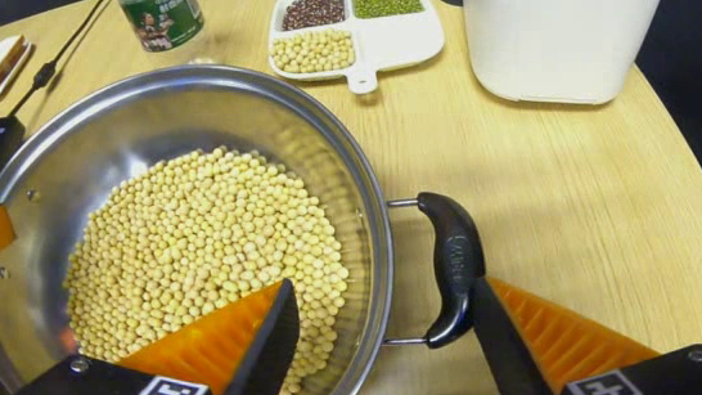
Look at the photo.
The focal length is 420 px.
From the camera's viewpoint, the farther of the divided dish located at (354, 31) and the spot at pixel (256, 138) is the divided dish located at (354, 31).
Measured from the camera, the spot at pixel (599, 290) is 202 mm away.
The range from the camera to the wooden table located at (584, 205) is 233 mm.
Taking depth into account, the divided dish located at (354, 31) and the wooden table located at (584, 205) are 243 mm apart.
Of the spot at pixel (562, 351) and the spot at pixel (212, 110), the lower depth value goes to the spot at pixel (562, 351).
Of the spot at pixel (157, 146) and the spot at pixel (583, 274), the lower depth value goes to the spot at pixel (583, 274).
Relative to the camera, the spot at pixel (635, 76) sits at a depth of 286 mm.
